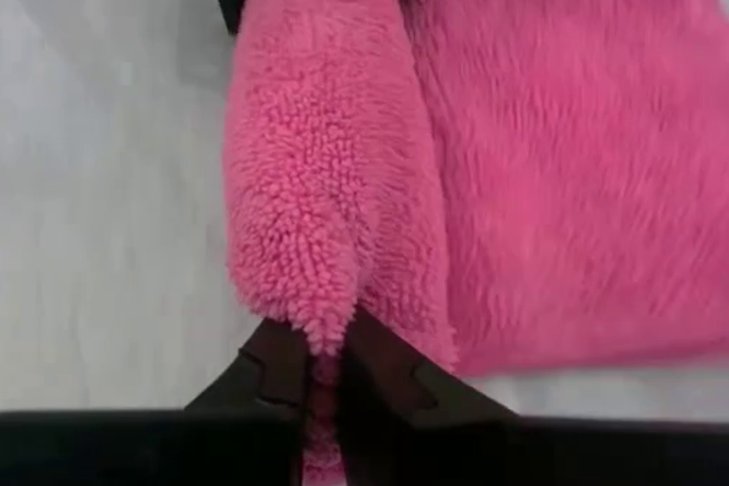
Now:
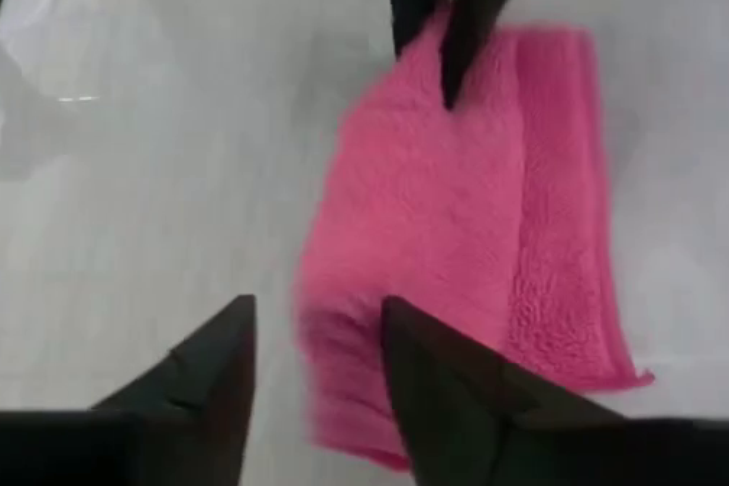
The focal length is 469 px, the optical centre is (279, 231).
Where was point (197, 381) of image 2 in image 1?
on the gripper
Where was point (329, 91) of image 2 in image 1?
hidden
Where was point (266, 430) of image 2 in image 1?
hidden
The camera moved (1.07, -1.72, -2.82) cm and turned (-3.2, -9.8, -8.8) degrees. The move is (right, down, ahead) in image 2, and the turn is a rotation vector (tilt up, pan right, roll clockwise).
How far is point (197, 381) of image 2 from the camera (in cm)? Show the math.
Match in image 1: it moves with the camera, so can't triangulate
Estimated depth ~ 6.5 cm
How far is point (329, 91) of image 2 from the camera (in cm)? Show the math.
Match in image 1: hidden, so can't triangulate
Estimated depth ~ 20.3 cm
